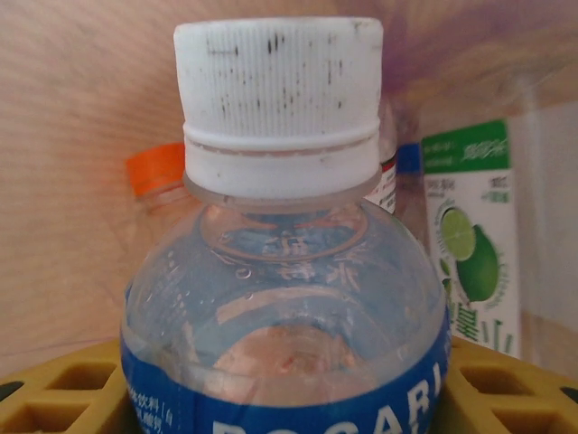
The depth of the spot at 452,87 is 14 centimetres.
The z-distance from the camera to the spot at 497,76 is 13 centimetres.
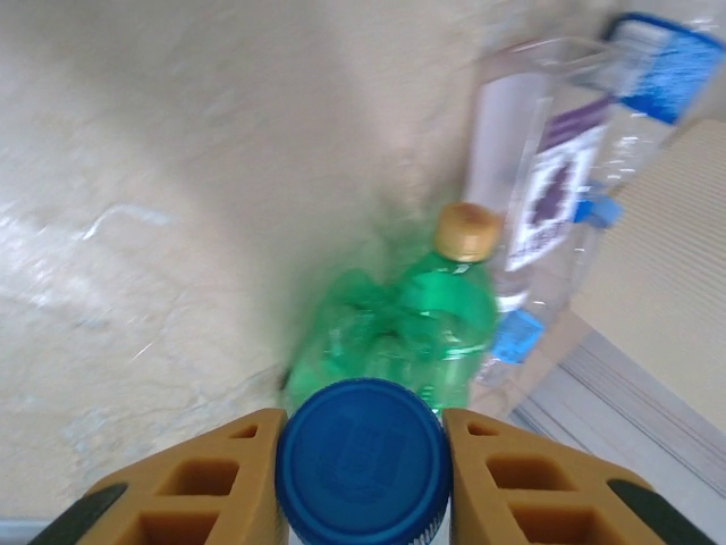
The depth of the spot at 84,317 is 16 centimetres.
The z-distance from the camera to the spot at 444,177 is 24 centimetres.
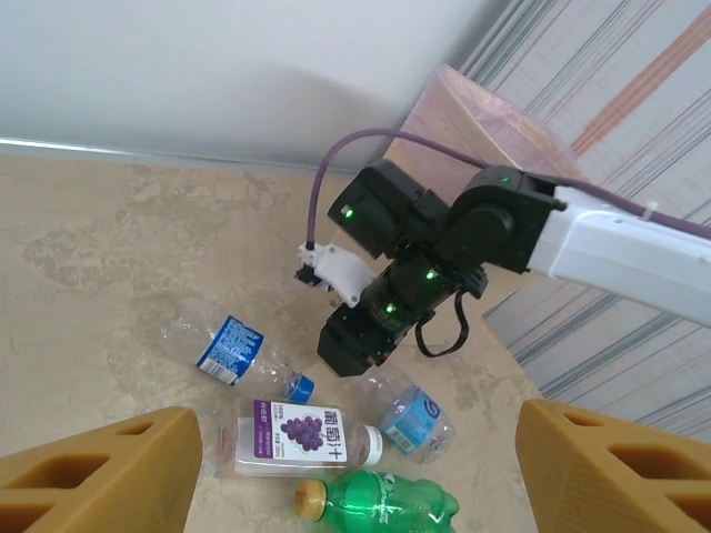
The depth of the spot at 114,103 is 60 centimetres.
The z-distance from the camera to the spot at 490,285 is 55 centimetres.
